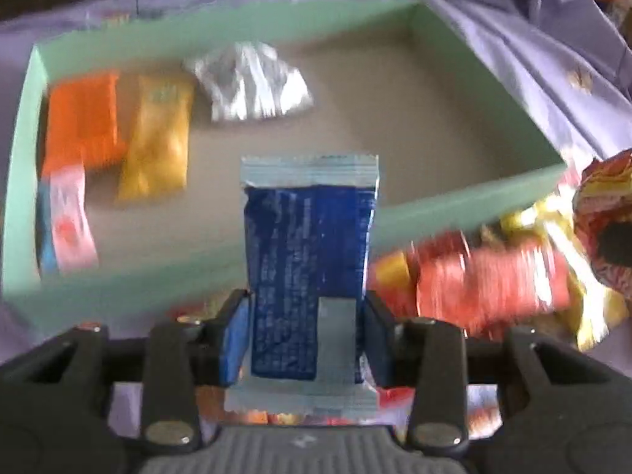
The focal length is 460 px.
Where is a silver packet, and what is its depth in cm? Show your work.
Location: (252, 83)
Endpoints: (207, 97), (297, 68)
Size in pixels = sqrt((297 - 207)^2 + (97 - 68)^2) = 95 px
True size: about 8.0 cm
Distance from the camera = focal length * true size / size in pixels = 460 * 8.0 / 95 = 38.7 cm
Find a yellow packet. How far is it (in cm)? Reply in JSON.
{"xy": [157, 141], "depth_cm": 32.6}
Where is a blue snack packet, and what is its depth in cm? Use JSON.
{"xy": [310, 263], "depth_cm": 13.9}
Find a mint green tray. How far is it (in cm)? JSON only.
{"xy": [237, 18], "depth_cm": 38.7}
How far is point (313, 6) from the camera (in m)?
0.40
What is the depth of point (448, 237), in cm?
29.2
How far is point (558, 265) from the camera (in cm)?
26.4
